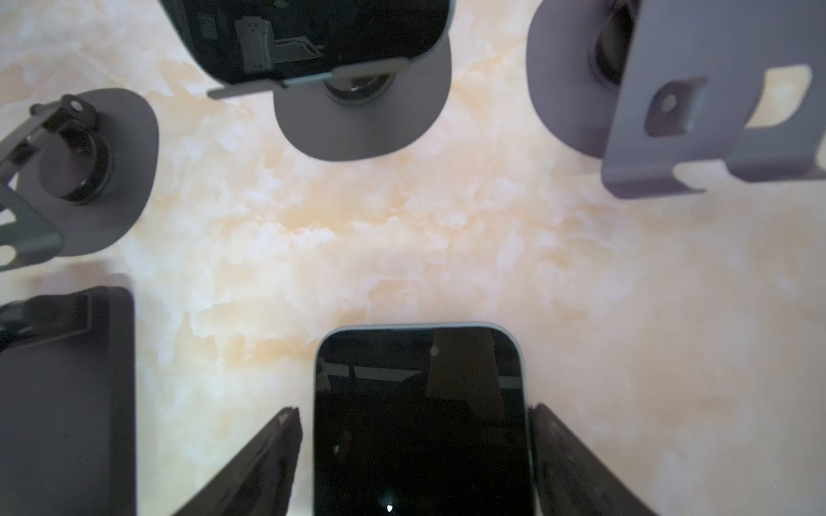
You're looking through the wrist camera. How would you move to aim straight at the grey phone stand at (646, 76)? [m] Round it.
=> right 0.06 meters / up 0.09 meters
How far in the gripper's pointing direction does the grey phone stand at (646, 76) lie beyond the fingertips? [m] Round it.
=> 0.03 meters
